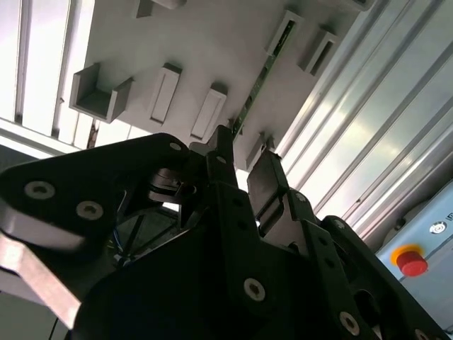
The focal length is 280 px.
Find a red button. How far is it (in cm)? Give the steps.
Pixel: (413, 265)
Endpoints: (401, 254), (420, 273)
Span in pixels = sqrt((420 - 401)**2 + (273 - 254)**2) = 27 px
Actual span ~ 2.9 cm
Depth = focal length * actual span / span in pixels = 280 * 2.9 / 27 = 30.1 cm
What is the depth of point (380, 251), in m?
0.342
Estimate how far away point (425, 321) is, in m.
0.084
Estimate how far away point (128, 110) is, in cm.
28.5
